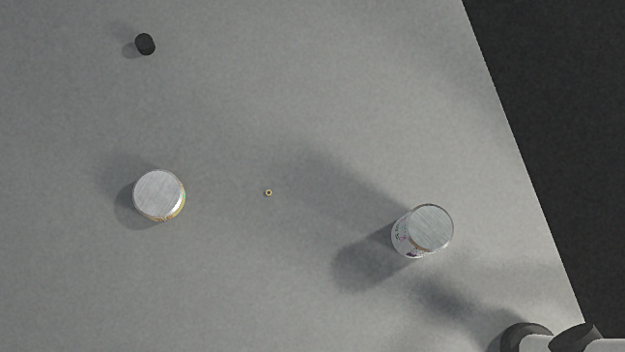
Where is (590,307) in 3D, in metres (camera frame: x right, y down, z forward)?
(0.666, 0.316, 1.344)

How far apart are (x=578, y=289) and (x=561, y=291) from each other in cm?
51.9

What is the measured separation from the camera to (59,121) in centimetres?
93.9

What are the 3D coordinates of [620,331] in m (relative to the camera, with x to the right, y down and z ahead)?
(0.687, 0.348, 1.254)

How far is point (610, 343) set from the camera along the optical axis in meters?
0.662

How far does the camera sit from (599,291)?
1.293m

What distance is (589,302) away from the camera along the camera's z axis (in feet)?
4.405

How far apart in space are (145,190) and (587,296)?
3.539 feet

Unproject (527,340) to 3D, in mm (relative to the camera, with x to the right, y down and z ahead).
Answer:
(328, 253, 846)

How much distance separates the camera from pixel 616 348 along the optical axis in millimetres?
644

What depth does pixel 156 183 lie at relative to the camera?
88.8 centimetres

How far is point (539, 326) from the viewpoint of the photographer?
34.45 inches

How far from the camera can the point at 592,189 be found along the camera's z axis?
1222mm

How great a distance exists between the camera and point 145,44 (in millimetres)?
958
